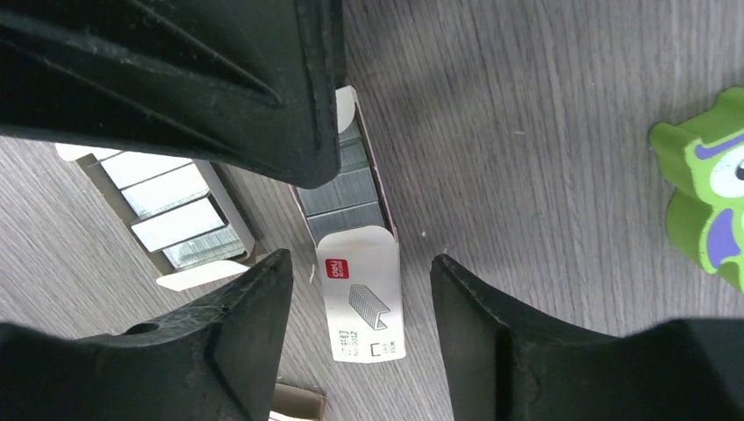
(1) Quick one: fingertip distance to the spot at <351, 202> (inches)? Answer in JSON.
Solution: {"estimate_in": 1.2}
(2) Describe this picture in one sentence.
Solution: A robot gripper's black fingers are positioned around a small open box of metal staples on a grey wood-grain surface, with a green toy-like object off to the right.
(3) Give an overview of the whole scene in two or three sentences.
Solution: The view looks down on a grey wood-grain surface with small open boxes holding what look like strips of metal staples. One box has a white flap with a red label and a drawing of staples, and it lies between the black gripper's fingers. At the right edge is part of a bright green object with purple patches and a cartoon-like eye, and a dark object covers much of the upper left.
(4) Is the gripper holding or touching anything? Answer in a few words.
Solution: Nothing clearly held
